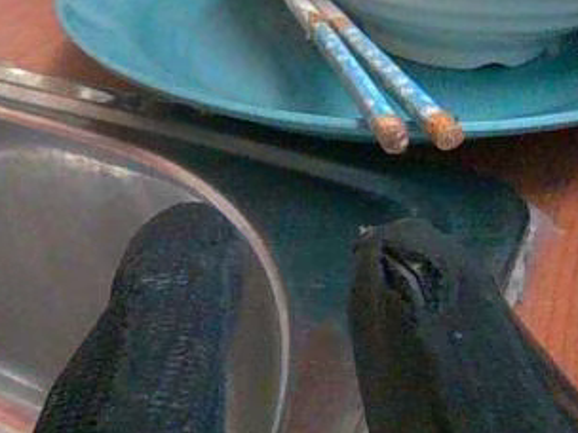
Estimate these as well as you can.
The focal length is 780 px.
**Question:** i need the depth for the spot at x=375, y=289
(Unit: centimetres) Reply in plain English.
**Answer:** From the lens, the spot at x=375, y=289 is about 8.7 centimetres away.

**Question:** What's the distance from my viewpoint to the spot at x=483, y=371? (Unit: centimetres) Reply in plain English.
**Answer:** Relative to the camera, the spot at x=483, y=371 sits at a depth of 6.9 centimetres.

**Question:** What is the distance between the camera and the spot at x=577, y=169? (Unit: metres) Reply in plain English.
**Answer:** The spot at x=577, y=169 lies at roughly 0.240 metres from the camera.

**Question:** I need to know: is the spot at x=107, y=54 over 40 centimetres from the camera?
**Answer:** nope

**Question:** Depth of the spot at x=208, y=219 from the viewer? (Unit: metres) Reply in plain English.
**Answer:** The spot at x=208, y=219 is at a depth of 0.093 metres.

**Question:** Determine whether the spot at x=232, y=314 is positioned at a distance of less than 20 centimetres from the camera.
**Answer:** yep

